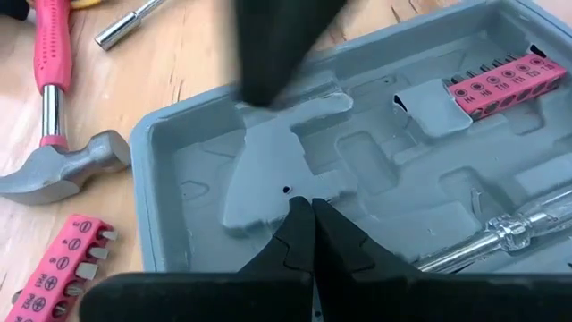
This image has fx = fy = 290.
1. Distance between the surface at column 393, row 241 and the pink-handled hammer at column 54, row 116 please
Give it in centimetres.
About 17.9cm.
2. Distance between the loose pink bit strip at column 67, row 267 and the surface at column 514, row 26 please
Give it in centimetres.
About 22.7cm.
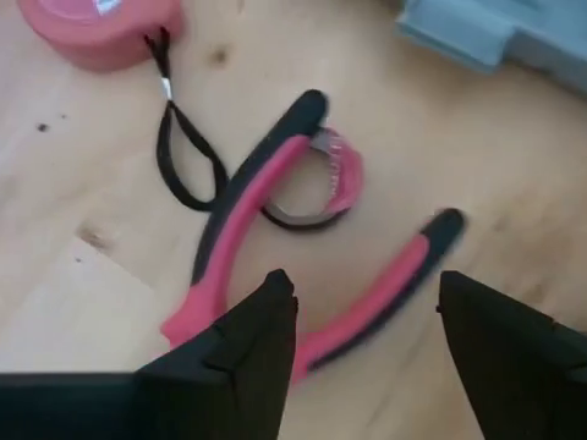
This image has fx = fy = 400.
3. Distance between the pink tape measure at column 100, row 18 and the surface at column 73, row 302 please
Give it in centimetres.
About 10.9cm.
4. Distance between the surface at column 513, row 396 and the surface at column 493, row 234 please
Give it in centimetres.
About 10.1cm.
